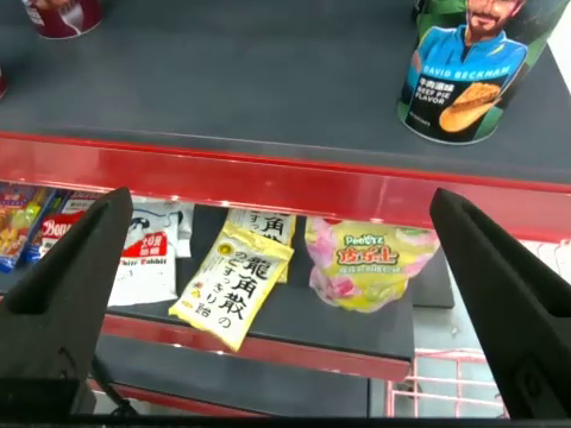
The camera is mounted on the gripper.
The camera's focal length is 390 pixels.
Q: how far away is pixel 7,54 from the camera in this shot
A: Depth: 0.33 m.
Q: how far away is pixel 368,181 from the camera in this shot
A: Depth: 0.26 m.
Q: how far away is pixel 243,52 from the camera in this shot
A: Depth: 0.33 m.
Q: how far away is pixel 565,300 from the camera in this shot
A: Depth: 0.09 m.
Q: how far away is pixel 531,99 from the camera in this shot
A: Depth: 0.29 m.
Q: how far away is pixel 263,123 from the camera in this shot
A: Depth: 0.27 m.
